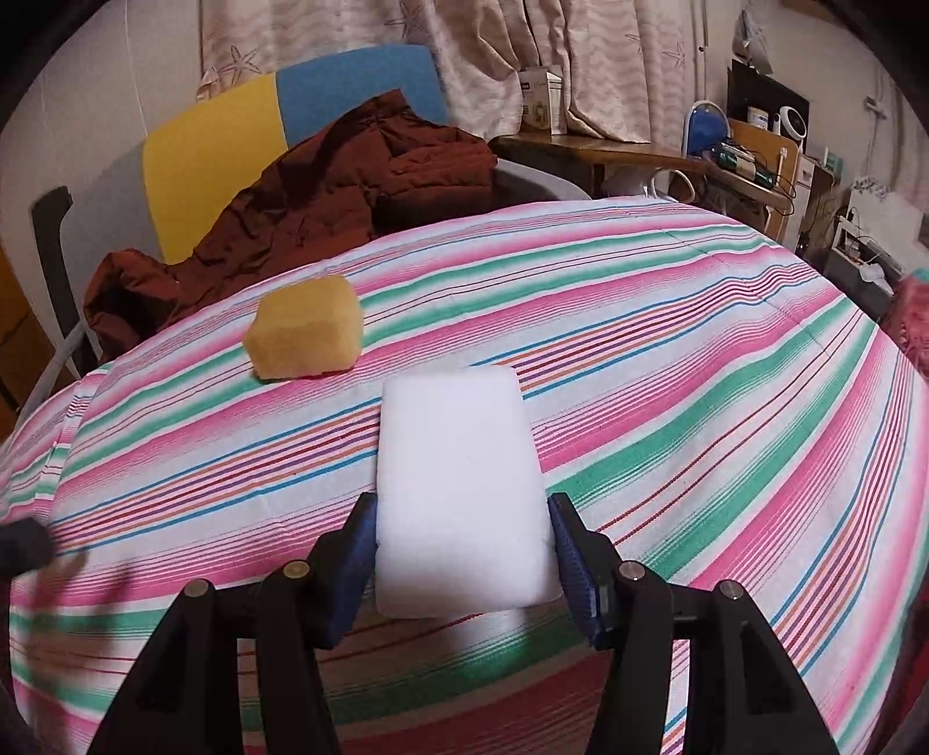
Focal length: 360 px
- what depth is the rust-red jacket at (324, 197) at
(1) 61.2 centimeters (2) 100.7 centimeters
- 1
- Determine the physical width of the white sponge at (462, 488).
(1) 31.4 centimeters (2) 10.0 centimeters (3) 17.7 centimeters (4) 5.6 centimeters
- 4
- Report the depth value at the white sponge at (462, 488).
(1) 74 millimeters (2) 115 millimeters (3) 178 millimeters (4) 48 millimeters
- 2
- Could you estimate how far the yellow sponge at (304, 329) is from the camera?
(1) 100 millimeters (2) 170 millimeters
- 2
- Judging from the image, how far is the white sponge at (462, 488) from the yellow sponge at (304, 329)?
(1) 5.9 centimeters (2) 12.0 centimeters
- 2
